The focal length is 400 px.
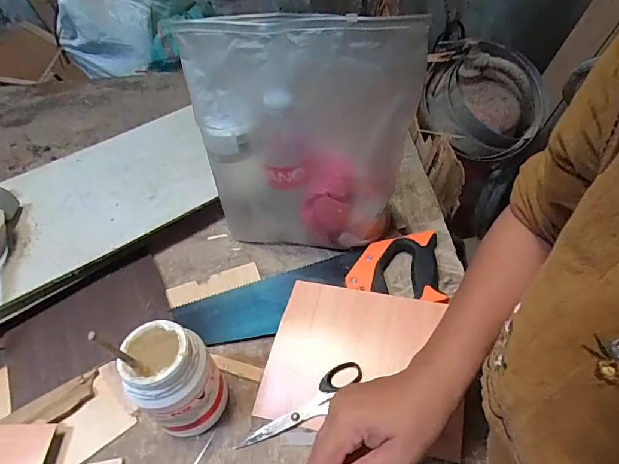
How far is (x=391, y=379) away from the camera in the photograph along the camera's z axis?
1.097 ft

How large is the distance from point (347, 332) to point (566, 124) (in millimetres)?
343

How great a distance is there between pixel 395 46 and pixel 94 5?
3.479ft

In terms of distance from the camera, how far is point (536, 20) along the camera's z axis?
133.4 centimetres

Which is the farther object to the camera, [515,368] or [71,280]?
[71,280]

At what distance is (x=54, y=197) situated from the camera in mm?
640

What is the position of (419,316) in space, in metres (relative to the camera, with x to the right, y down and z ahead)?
(0.138, 0.105, 0.502)

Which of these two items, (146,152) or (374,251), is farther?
(146,152)

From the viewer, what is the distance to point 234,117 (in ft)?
1.54

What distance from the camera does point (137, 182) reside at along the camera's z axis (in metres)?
0.66

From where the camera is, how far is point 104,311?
548 mm

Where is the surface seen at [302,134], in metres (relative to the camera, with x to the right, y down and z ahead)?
(-0.007, -0.113, 0.466)

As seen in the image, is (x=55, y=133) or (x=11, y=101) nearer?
(x=55, y=133)

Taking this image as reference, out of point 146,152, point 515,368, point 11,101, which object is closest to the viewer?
point 515,368

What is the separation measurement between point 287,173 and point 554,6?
1.34m

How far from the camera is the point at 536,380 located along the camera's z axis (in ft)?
0.77

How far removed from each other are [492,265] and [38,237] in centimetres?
60.0

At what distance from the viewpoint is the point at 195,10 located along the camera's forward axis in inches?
46.88

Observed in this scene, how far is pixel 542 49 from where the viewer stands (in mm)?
1325

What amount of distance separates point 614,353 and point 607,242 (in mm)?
56

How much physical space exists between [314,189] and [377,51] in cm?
17.7

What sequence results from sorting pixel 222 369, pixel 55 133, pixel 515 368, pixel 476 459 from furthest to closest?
pixel 55 133
pixel 222 369
pixel 476 459
pixel 515 368

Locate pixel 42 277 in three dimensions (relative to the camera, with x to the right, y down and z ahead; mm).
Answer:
(-352, 59, 548)
